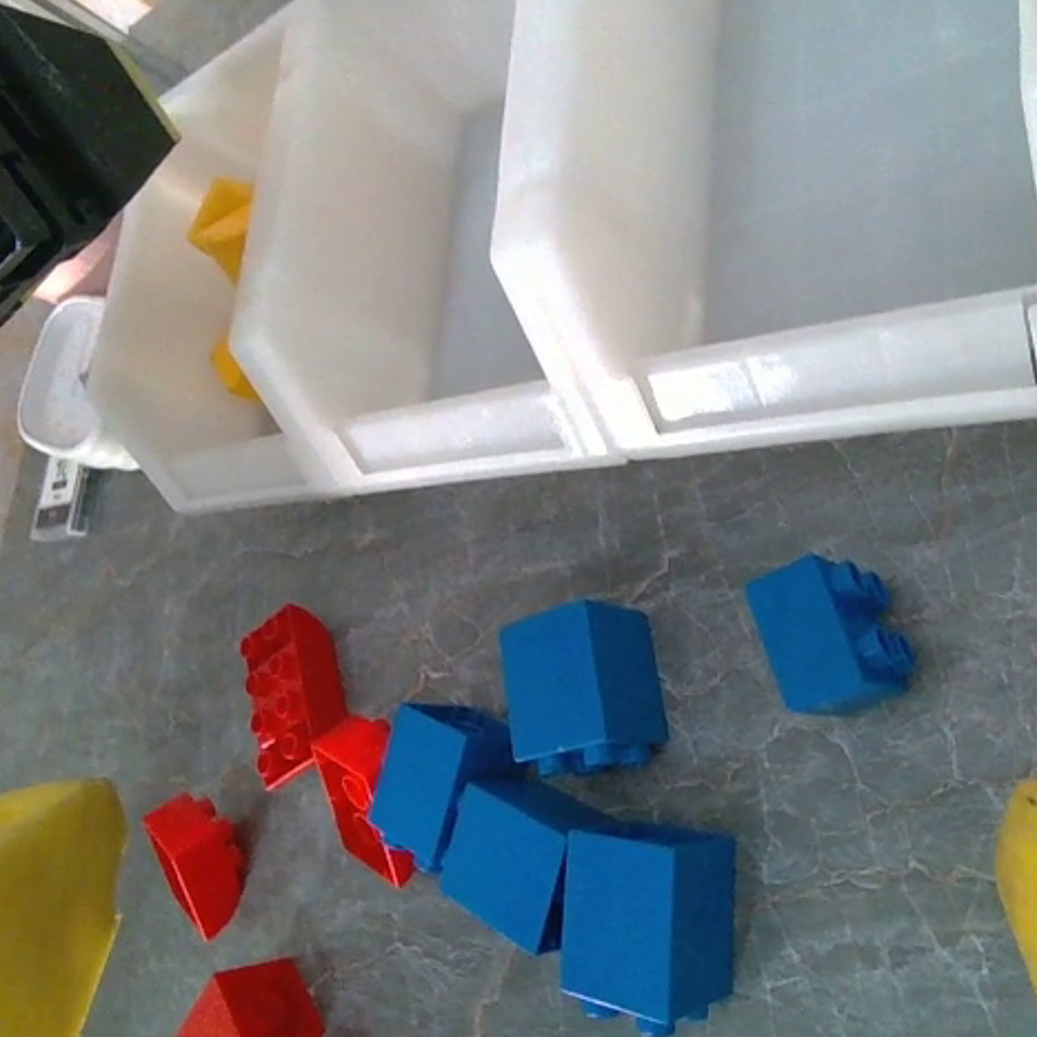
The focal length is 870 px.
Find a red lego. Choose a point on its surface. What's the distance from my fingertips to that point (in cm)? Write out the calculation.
Where the fingertips would meet: at (563, 823), depth ≈ 9.3 cm
Red lego: at (203, 860), depth ≈ 33.3 cm
Forward = object depth - fingertip depth = 33.3 - 9.3 = 24.0 cm
Right of the fingertips ≈ -13.8 cm
Down from the fingertips ≈ 10.5 cm
Distance = √(forward² + right² + down²) = √(24.0² + (-13.8)² + 10.5²) = 29.6 cm
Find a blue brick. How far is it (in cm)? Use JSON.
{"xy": [833, 658], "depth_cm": 19.1}
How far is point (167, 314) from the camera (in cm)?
38.1
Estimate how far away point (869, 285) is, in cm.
23.6
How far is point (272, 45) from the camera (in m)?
0.332
